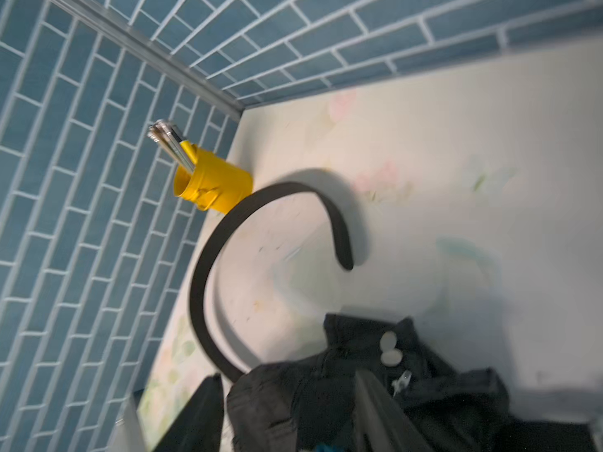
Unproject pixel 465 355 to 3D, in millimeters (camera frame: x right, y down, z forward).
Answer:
(128, 95, 234)

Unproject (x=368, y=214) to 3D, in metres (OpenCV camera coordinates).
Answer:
(0.075, -0.012, 0.328)

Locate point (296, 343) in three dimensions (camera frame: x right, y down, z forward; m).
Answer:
(-0.007, 0.137, 0.350)

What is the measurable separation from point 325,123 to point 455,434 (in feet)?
1.19

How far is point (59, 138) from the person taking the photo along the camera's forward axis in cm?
48.2

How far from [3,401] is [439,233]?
32.83 inches

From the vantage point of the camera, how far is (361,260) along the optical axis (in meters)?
0.32

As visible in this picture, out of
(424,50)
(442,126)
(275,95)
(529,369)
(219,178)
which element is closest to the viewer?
(529,369)

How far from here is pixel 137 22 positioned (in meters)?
0.46

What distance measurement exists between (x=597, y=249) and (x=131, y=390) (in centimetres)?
86.6

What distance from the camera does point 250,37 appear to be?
0.41m

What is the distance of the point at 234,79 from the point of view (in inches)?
21.31

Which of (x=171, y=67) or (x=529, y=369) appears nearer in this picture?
(x=529, y=369)

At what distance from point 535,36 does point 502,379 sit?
276 millimetres

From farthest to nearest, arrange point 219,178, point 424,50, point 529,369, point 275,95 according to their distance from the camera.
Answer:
point 275,95 > point 219,178 > point 424,50 > point 529,369

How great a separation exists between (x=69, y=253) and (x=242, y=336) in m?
0.41

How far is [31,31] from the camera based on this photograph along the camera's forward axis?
1.413 feet

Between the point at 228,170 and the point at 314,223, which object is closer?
the point at 314,223

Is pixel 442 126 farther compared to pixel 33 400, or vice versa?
pixel 33 400

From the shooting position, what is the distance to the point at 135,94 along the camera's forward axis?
1.787 ft

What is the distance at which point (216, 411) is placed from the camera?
3.32 inches

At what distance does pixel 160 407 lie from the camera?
55.7cm

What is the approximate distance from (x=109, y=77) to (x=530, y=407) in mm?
726
